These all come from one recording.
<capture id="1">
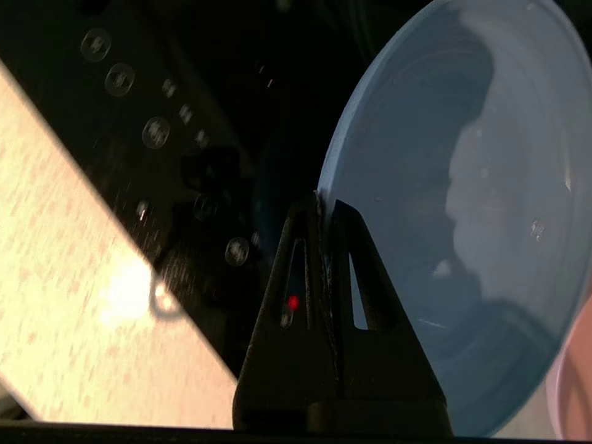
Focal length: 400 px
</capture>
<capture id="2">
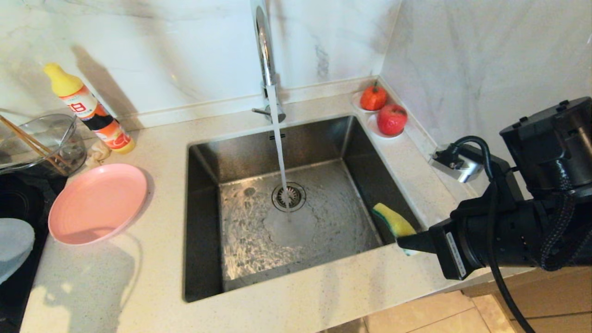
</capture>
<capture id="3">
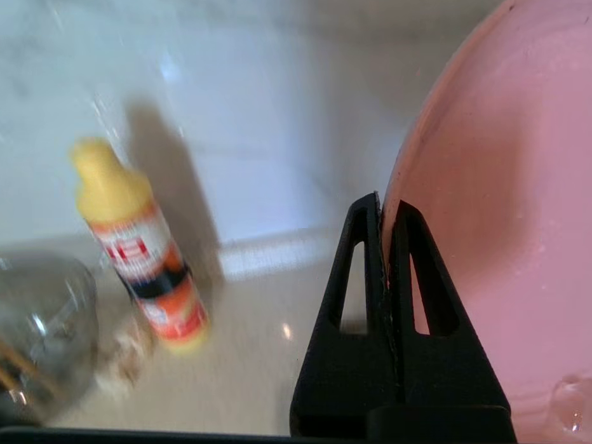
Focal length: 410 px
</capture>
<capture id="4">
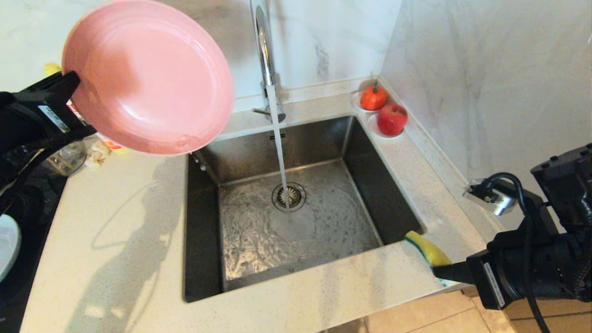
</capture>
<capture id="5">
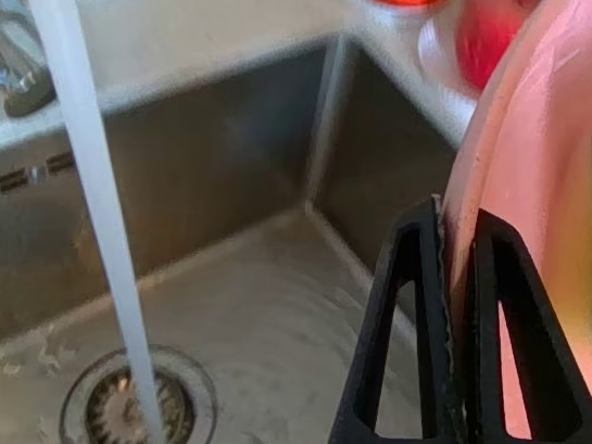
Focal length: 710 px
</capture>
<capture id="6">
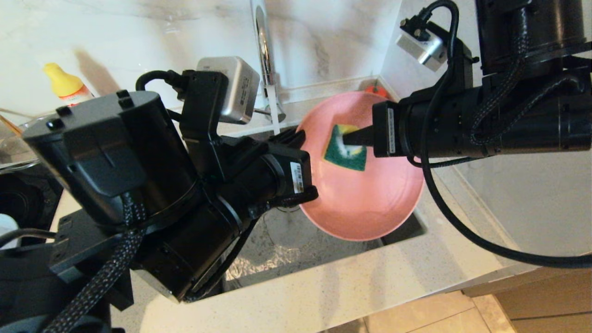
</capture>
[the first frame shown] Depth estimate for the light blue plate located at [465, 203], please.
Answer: Its depth is about 200 mm.
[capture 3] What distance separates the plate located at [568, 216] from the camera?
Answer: About 169 mm from the camera.
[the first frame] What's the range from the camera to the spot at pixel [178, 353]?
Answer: Estimated at 223 mm.
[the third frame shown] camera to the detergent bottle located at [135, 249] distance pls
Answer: 350 mm or so.
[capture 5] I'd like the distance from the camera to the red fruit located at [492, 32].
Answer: It's about 498 mm away.
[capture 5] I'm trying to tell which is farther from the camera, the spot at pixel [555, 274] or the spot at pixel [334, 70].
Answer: My answer is the spot at pixel [334, 70].
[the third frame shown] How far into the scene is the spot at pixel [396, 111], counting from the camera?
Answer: Roughly 424 mm from the viewpoint.
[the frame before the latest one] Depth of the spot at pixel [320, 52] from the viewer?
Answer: Its depth is about 567 mm.
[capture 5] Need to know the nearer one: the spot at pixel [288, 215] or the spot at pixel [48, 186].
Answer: That would be the spot at pixel [48, 186].
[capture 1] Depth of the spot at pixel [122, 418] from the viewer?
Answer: It's about 221 mm away.
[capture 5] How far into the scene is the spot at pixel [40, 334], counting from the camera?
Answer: It's about 600 mm away.
